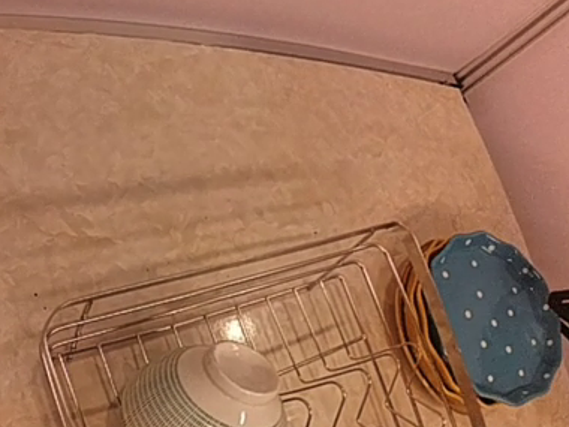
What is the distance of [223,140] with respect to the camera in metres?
0.512

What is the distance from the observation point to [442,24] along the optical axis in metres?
0.736

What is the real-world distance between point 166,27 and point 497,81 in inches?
23.60

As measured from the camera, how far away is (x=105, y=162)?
0.428 m

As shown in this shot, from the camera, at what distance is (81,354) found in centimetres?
35.3

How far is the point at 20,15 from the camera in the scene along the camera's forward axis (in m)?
0.444

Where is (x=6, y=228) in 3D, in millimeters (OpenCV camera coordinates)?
(-207, 12, 357)

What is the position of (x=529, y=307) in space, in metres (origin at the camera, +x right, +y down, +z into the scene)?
(0.286, 0.108, 0.566)

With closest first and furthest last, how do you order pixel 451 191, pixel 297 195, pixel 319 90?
pixel 297 195 → pixel 319 90 → pixel 451 191

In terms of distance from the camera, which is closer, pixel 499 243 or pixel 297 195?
pixel 297 195

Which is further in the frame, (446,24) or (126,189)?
(446,24)

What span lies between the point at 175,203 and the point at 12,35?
22.1 centimetres

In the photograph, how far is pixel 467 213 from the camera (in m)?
0.710

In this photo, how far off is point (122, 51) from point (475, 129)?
0.583 m

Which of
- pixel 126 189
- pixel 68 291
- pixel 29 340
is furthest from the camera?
pixel 126 189

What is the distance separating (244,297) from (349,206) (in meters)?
0.180

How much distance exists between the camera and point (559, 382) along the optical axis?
0.688 m

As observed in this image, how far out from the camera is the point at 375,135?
0.654m

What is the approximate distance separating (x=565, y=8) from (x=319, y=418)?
2.373ft

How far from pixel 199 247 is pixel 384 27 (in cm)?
43.9

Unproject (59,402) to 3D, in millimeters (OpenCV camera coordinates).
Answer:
(-154, 133, 329)

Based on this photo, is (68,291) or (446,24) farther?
(446,24)

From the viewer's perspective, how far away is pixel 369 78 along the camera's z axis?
2.309ft
